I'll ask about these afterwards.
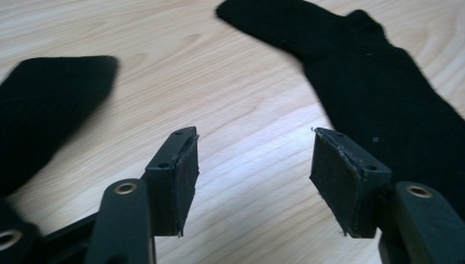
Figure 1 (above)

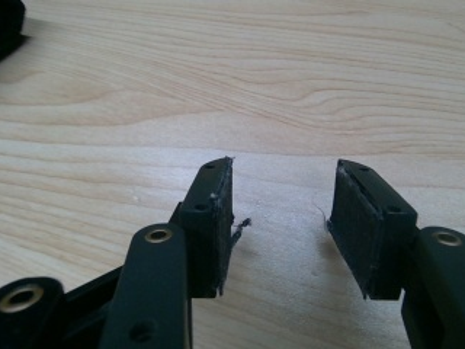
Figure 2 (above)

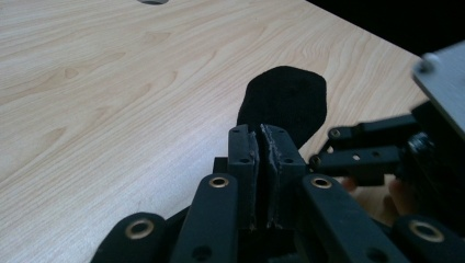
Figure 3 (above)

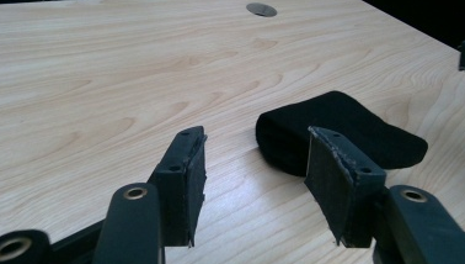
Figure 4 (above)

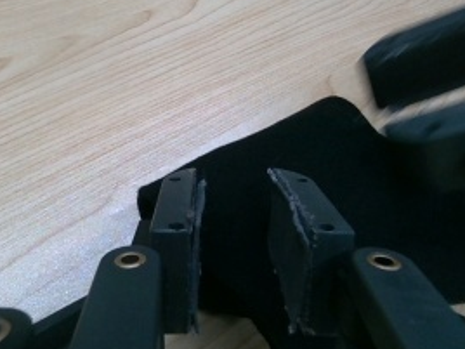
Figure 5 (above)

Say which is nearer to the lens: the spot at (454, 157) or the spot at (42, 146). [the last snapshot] Between the spot at (42, 146) and the spot at (454, 157), the nearer to the camera turns out to be the spot at (454, 157).
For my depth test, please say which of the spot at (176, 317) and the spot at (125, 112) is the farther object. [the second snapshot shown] Of the pair the spot at (176, 317) and the spot at (125, 112), the one farther out is the spot at (125, 112).
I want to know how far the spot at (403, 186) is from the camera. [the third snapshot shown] The distance between the camera and the spot at (403, 186) comes out to 0.146 meters.
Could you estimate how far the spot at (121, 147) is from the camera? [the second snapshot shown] The spot at (121, 147) appears at a camera distance of 0.145 meters.
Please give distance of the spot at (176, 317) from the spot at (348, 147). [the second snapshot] The spot at (348, 147) lies at a distance from the spot at (176, 317) of about 0.104 meters.
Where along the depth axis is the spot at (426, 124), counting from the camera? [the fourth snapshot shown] The spot at (426, 124) has a depth from the camera of 0.283 meters.
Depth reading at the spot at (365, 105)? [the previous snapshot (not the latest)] Looking through the camera, the spot at (365, 105) is about 0.290 meters away.
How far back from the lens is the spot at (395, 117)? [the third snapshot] The spot at (395, 117) has a depth from the camera of 0.134 meters.
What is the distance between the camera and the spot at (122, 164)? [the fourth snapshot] Looking through the camera, the spot at (122, 164) is about 0.191 meters away.
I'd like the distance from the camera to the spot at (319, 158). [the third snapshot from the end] The distance between the camera and the spot at (319, 158) comes out to 0.145 meters.
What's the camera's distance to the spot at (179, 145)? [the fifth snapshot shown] The z-distance from the camera to the spot at (179, 145) is 0.162 meters.
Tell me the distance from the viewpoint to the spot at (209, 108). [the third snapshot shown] The camera sees the spot at (209, 108) at a depth of 0.232 meters.
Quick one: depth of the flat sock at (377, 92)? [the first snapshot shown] Relative to the camera, the flat sock at (377, 92) sits at a depth of 0.171 meters.
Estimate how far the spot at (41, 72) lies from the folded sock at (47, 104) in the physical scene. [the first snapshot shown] The spot at (41, 72) lies at a distance from the folded sock at (47, 104) of about 0.036 meters.
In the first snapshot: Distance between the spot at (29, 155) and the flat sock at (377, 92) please The distance of the spot at (29, 155) from the flat sock at (377, 92) is about 0.233 meters.
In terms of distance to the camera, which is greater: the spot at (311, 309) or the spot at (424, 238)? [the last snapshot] Comparing the spot at (311, 309) with the spot at (424, 238), the object at greater depth is the spot at (424, 238).
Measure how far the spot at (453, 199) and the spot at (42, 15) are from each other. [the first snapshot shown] The spot at (42, 15) lies at a distance from the spot at (453, 199) of about 0.352 meters.
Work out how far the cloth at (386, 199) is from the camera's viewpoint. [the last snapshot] The distance between the lens and the cloth at (386, 199) is 0.142 meters.
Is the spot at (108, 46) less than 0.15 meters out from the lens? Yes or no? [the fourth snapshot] no
